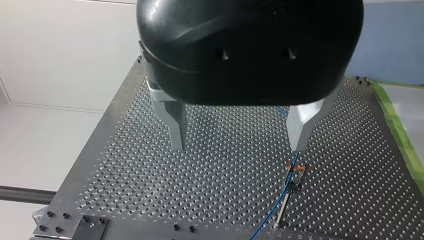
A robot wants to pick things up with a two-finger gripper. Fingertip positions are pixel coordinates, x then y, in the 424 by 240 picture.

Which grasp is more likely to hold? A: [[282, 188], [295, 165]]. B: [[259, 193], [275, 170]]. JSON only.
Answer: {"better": "A", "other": "misses"}

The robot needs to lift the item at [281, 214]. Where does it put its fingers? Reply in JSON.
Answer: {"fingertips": [[279, 164], [310, 192]]}

